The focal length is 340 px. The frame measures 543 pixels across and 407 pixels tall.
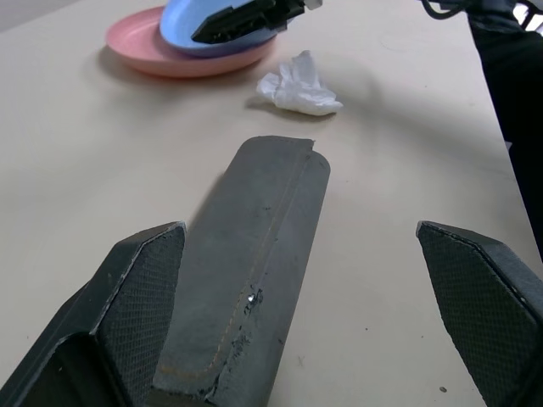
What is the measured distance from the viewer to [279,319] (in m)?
0.150

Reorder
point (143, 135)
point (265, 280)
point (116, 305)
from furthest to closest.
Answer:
point (143, 135) > point (265, 280) > point (116, 305)

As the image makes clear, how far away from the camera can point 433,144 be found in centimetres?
27.4

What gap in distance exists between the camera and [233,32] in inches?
13.02

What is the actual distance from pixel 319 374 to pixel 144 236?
0.111m

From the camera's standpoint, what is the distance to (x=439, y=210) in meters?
0.221

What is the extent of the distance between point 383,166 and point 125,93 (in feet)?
0.862

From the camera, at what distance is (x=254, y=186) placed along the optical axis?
19.1 cm

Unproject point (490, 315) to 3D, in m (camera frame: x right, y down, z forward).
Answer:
(0.045, 0.023, 0.069)

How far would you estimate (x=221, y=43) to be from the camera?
34.0cm

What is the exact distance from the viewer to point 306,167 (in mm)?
204

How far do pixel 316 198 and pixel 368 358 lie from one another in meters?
0.091

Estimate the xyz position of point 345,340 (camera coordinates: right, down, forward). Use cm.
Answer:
(3.5, 6.5, 16.1)

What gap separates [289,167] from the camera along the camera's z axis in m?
0.202

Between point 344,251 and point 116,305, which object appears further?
point 344,251

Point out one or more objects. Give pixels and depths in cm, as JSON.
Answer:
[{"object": "grey case", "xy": [255, 254], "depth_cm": 15.5}]

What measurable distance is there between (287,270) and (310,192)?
0.055m

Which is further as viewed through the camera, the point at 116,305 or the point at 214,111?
the point at 214,111
